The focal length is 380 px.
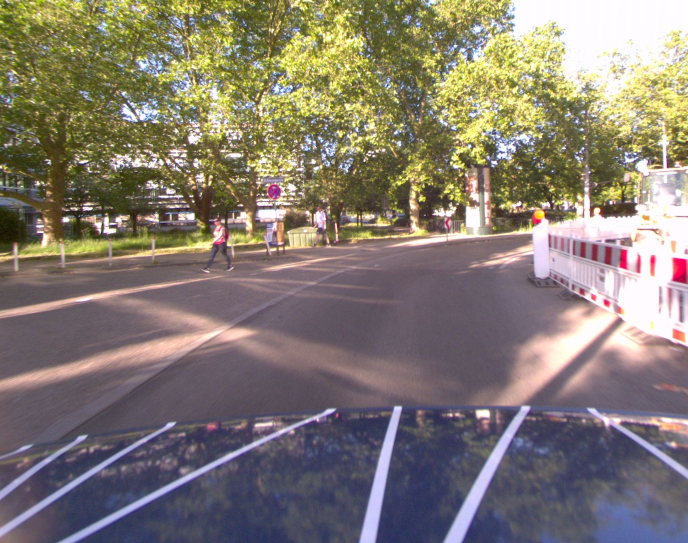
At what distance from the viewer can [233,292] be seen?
896 centimetres

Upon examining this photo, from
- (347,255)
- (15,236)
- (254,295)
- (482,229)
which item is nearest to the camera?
(254,295)

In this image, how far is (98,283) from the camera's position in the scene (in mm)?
11597

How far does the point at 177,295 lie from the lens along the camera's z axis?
901 cm

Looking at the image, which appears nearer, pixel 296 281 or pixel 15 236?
pixel 296 281

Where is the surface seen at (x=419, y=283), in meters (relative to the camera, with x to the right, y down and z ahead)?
(1.81, 0.27, 8.78)

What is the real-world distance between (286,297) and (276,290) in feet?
3.18

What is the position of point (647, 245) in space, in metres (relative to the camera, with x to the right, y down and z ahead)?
(7.25, -0.56, 8.02)

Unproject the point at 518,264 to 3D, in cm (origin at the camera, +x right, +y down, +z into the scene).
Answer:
(535, -20, 1087)

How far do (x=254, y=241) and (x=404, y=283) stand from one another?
1381 centimetres

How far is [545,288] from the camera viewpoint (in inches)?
280

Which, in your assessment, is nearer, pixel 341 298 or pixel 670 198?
pixel 341 298

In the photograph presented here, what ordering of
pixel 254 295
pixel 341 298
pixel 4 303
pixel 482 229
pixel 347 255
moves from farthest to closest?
pixel 482 229, pixel 347 255, pixel 4 303, pixel 254 295, pixel 341 298

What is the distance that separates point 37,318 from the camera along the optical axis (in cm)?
773

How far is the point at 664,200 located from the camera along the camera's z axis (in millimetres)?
8955

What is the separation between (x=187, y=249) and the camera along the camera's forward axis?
768 inches

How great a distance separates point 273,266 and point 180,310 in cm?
547

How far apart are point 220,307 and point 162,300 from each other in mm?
1780

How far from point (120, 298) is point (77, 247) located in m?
16.2

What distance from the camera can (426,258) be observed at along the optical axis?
1304cm

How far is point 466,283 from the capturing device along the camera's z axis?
8.40 m

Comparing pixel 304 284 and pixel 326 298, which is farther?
pixel 304 284

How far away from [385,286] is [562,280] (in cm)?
374
